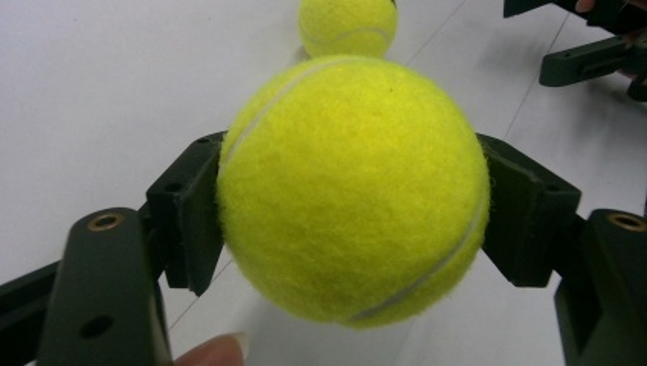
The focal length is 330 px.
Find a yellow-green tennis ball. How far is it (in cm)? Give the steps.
Position in the image: (344, 26)
Edges: (299, 28), (395, 28)
Size in pixels = 395 − 299 = 96 px
Physical size ≈ 6.1 cm
Distance = focal length × physical size ÷ size in pixels = 330 × 6.1 ÷ 96 = 21.0 cm
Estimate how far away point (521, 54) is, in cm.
30.4
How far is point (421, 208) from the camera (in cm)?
7.2
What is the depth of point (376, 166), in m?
0.071
